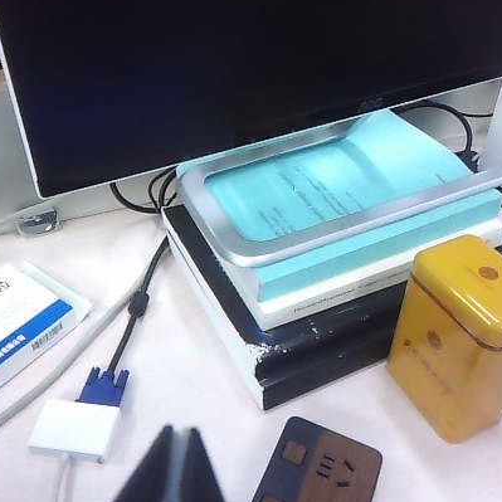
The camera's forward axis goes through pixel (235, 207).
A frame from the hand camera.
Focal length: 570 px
<question>the fingertips are the origin. camera axes are x right, y down, z forward. where is the monitor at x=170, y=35, in centimetres?</question>
<answer>(-3.1, -14.5, 26.1)</answer>
